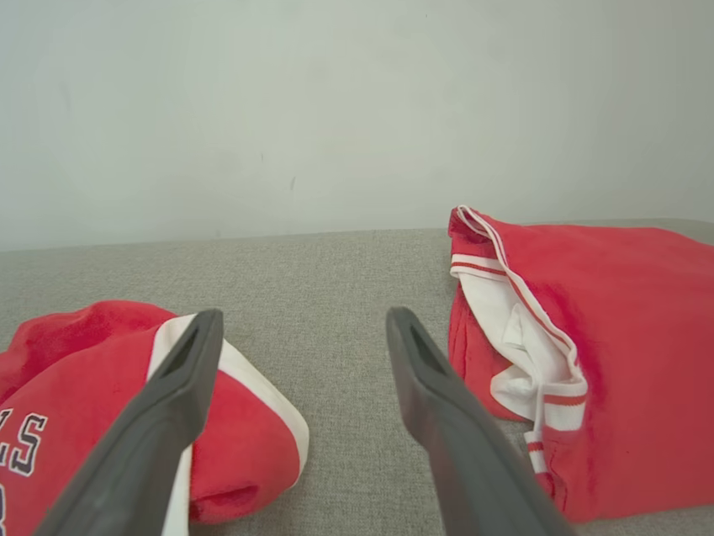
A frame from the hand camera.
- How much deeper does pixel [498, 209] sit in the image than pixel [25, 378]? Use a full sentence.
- Seen from the camera, pixel [498, 209] lies further off than pixel [25, 378] by about 13.5 inches.
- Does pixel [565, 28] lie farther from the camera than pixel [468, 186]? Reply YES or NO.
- NO
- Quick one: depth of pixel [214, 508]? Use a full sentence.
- From the viewpoint of this photo, pixel [214, 508] is 5.2 inches away.
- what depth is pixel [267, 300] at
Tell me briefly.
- By my estimate, pixel [267, 300] is 11.0 inches from the camera.
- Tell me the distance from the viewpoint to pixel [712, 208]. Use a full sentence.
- Relative to the camera, pixel [712, 208] sits at a depth of 19.8 inches.
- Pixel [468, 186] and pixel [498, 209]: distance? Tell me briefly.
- The estimated distance from pixel [498, 209] to pixel [468, 186] is 1.9 inches.
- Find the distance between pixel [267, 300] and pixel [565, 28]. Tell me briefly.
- The estimated distance from pixel [565, 28] to pixel [267, 300] is 15.3 inches.
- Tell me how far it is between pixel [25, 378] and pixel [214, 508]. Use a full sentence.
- The segment joining pixel [25, 378] and pixel [214, 508] has a length of 4.5 inches.
